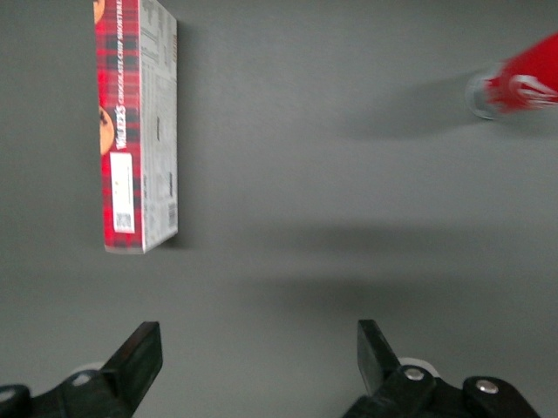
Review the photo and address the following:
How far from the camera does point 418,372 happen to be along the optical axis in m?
0.10

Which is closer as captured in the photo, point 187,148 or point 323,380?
point 187,148

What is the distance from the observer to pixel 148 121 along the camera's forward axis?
32.3 centimetres

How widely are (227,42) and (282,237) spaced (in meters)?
0.23

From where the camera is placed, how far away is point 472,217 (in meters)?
0.38

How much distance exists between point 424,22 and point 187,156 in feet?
0.97

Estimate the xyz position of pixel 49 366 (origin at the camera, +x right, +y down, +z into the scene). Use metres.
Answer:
(-0.317, 0.208, 0.459)

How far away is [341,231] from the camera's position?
39.5 cm

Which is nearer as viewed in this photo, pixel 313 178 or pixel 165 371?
pixel 313 178

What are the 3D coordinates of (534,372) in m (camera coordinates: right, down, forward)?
(0.302, 0.189, 0.401)

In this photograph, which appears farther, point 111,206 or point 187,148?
point 187,148

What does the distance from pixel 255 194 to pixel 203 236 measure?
0.08m

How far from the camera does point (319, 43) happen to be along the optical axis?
364mm

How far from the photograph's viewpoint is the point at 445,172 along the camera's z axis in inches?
14.73

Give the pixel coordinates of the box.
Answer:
(138, 126)

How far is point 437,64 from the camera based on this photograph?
0.36 meters

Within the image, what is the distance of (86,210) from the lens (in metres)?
0.42

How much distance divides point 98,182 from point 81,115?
0.08 m
